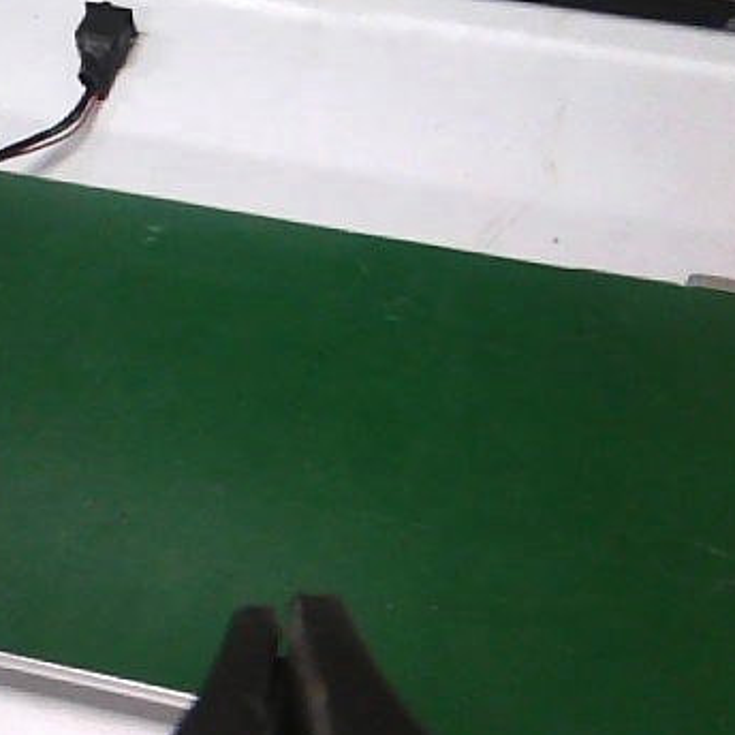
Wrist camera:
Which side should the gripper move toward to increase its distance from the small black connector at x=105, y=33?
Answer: Right
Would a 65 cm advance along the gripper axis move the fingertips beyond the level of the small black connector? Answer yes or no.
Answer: Yes
